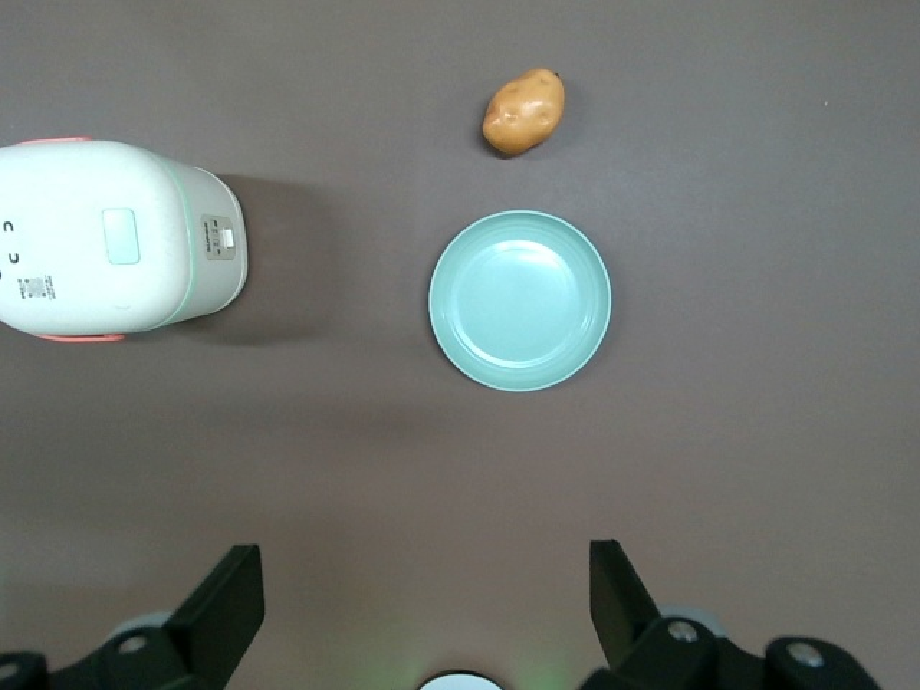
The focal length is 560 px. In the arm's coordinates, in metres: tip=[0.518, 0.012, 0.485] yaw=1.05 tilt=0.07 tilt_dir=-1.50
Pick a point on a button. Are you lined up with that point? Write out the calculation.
Button: at (120, 226)
Where the gripper would land: (482, 323)
Error right in the picture ~ -0.289 m
Error up in the picture ~ 0.108 m
Picture right, in the arm's axes = (cos(yaw), sin(yaw)) = (cos(1.05), sin(1.05)) = (0.498, 0.867)
Picture up, in the arm's axes = (-sin(yaw), cos(yaw)) = (-0.867, 0.498)
Move = error right * picture right + error up * picture up = -0.289 * (0.498, 0.867) + 0.108 * (-0.867, 0.498) = (-0.238, -0.197) m
Target = tip + move = (0.518, 0.012) + (-0.238, -0.197) = (0.280, -0.185) m
Length of the move = sqrt((-0.238)**2 + (-0.197)**2) = 0.309 m
Lined up (within 0.02 m)? 0.309 >= 0.02, so no
